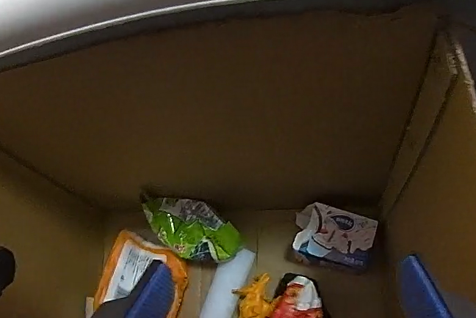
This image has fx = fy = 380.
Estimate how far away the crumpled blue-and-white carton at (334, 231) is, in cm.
39.4
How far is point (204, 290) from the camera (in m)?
0.41
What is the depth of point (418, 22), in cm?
15.8
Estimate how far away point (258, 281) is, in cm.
38.3
